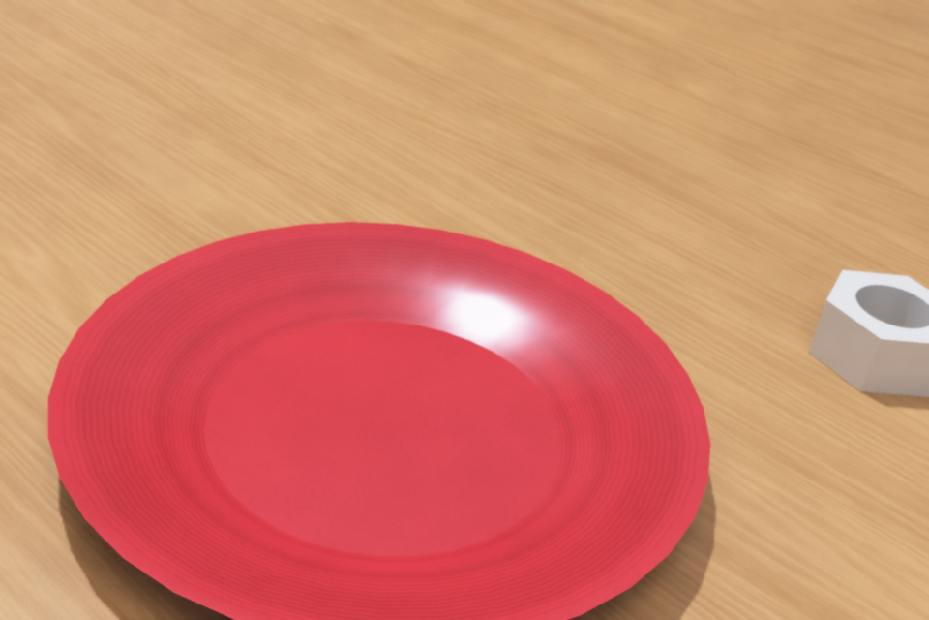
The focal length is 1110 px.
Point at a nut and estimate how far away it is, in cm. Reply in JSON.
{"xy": [873, 341], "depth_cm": 33.6}
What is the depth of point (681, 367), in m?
0.315
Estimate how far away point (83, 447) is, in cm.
26.2
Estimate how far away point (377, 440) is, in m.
0.294
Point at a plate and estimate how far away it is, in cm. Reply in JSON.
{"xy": [377, 429], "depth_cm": 29.7}
